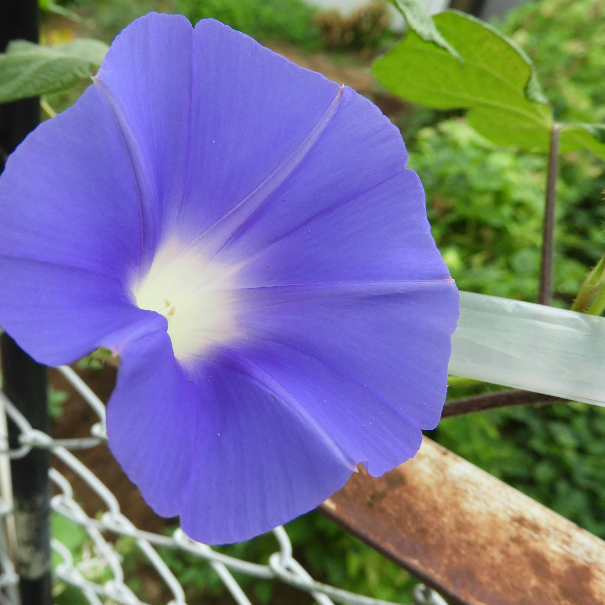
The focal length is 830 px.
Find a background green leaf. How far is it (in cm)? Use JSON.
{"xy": [472, 81], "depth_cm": 21.3}
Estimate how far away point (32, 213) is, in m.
0.126
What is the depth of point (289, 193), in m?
0.147
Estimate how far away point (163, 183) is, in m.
0.144
